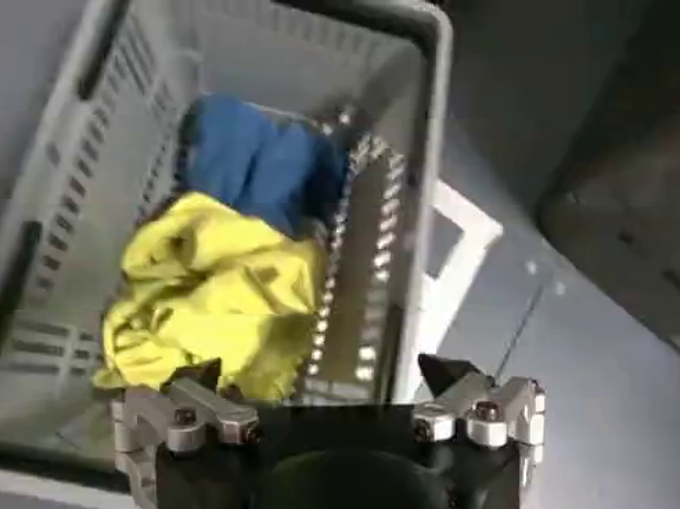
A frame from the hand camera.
### Estimate the distance from the camera to the surface at x=112, y=141. I need it in cm.
40.2 cm

### camera to the surface at x=320, y=140 distance pls
I need it in cm.
55.3 cm

### Between the surface at x=529, y=296 and the surface at x=79, y=78, which is nearer the lens?
the surface at x=79, y=78

### Does the camera see the surface at x=531, y=257 from a shorter distance than the surface at x=15, y=410? (yes/no)
no

### is the surface at x=209, y=353 further away than 26 cm from cam
(yes/no)
yes

### how far is the surface at x=209, y=353 from the surface at x=112, y=141 in real life
I need it in cm.
22.0 cm

